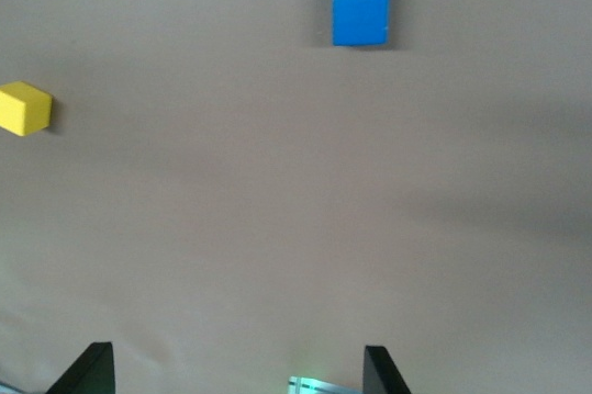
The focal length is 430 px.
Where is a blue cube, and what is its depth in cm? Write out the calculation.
Pixel: (360, 9)
Edge pixels: (333, 16), (388, 16)
Span in the image = 388 − 333 = 55 px
Actual span ≈ 5.0 cm
Distance = focal length × actual span ÷ span in the image = 430 × 5.0 ÷ 55 = 39.1 cm
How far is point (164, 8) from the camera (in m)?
0.483
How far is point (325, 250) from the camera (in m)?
0.571
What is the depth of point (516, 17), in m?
0.405
